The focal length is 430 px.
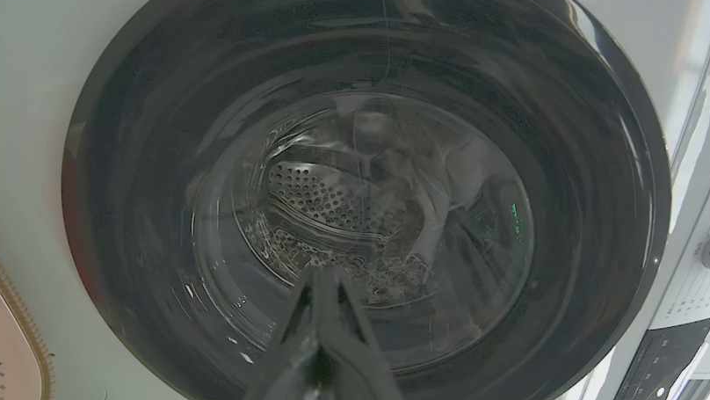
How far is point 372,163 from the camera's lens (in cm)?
39.0

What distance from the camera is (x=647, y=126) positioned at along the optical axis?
0.292 meters

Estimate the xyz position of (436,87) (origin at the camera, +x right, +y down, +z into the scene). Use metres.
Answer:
(0.055, -0.076, 0.314)

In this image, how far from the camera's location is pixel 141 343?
0.396 meters

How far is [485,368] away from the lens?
0.421 m

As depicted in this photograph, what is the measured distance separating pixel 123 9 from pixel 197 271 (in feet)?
0.721

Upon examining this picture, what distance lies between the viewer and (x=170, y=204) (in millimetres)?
356

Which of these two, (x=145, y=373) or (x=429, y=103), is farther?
(x=145, y=373)

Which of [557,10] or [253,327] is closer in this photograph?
[557,10]

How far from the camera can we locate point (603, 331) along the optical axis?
0.363 m

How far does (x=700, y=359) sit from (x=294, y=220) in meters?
0.471

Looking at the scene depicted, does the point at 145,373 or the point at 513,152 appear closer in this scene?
the point at 513,152

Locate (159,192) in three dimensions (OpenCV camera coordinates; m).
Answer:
(-0.161, -0.007, 0.347)

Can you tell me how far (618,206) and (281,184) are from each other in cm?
26.8

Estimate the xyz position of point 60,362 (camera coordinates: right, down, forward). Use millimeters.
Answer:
(-362, 197, 472)

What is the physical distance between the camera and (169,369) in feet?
1.366

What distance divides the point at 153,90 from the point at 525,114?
0.257m

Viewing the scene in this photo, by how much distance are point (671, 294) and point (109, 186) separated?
512 mm

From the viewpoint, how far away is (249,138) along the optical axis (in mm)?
360

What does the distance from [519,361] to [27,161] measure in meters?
0.475

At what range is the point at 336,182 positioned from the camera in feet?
1.319
